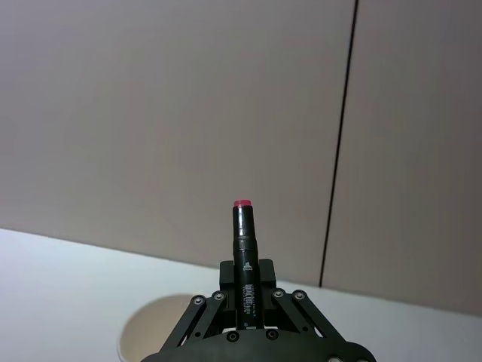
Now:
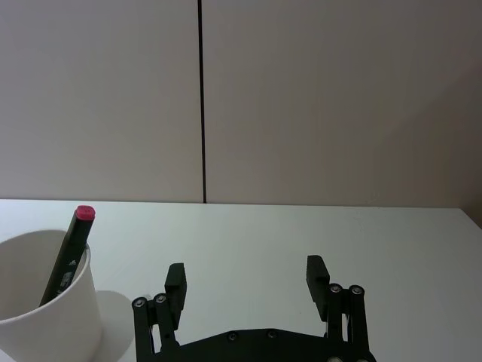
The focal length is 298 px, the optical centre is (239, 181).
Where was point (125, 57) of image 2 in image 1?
[250, 112]
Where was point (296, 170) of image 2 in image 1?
[406, 226]
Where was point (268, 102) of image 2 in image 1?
[381, 155]
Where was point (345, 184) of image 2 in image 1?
[465, 247]
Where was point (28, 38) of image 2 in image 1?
[176, 98]
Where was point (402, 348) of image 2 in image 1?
out of view
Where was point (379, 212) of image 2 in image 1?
out of view
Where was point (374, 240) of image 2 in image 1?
out of view
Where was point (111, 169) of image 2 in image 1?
[220, 210]
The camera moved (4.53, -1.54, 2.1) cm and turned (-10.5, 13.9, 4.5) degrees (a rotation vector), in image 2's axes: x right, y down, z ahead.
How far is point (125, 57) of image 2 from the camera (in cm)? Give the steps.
Match in image 1: (250, 112)
Lens distortion: small
Corrected for the turn = (250, 112) rotated by (10.5, -13.9, -4.5) degrees = (167, 51)
Shift in x = 167 - 125 = 42 px
Pixels from centre = 167 - 239 = -72 px
Depth = (focal length * move right - pixels from centre * move ahead) / shift = (298 * 4.53 - (-72) * 2.1) / 42 = (1349.94 - (-151.2)) / 42 = 1501.14 / 42 = 35.7 cm
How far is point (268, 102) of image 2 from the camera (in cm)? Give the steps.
Match in image 1: (381, 155)
Lens distortion: small
Corrected for the turn = (381, 155) rotated by (10.5, -13.9, -4.5) degrees = (299, 95)
Shift in x = 299 - 268 = 31 px
Pixels from centre = 299 - 239 = 60 px
Depth = (focal length * move right - pixels from centre * move ahead) / shift = (298 * 4.53 - 60 * 2.1) / 31 = (1349.94 - 126) / 31 = 1223.94 / 31 = 39.5 cm
